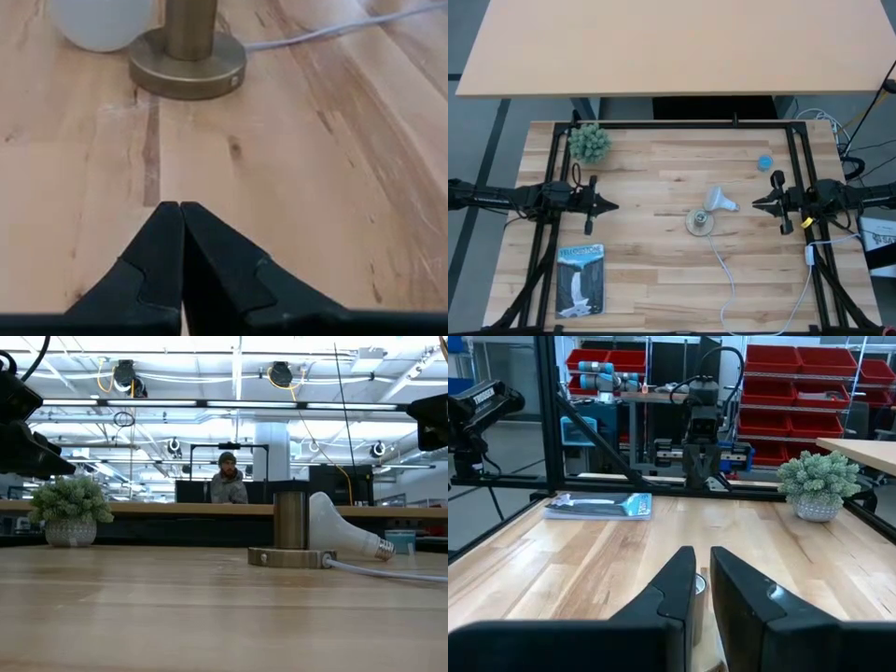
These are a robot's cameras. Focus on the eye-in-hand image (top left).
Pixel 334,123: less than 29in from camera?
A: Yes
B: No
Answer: A: Yes
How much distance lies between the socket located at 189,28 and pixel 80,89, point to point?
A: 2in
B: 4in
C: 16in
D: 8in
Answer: B: 4in
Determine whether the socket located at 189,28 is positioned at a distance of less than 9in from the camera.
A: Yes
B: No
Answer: B: No
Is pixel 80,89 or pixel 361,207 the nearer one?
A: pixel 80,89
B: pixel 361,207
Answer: B: pixel 361,207
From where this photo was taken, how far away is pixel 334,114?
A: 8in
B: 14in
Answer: B: 14in
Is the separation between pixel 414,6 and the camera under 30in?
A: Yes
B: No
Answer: A: Yes
